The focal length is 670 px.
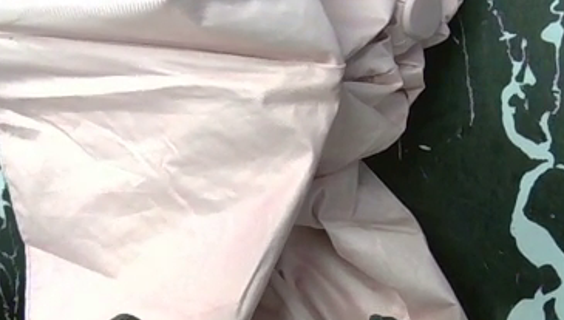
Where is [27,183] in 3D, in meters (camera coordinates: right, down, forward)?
(-0.084, 0.008, 0.221)

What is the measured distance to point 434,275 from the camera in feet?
0.73

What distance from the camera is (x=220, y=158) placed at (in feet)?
0.63

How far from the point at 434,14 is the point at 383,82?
27mm

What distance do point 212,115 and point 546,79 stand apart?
0.379 ft

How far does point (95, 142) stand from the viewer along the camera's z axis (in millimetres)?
207

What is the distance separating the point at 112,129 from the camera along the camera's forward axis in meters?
0.20

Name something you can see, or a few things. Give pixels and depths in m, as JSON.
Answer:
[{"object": "crumpled fabric", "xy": [170, 105], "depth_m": 0.192}]

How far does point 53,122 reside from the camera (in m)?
0.21

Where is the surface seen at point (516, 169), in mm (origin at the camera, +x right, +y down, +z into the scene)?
(81, 4, 233)

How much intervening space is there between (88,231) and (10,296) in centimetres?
21.8

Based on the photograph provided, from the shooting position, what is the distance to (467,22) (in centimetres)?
24.4

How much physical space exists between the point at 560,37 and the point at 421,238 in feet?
0.26

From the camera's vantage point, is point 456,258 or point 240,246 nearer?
point 240,246

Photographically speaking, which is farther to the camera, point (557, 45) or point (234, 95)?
point (557, 45)

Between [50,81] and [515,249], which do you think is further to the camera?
[515,249]

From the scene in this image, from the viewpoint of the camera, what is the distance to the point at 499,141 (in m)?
0.24

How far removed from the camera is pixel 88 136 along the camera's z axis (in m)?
0.21
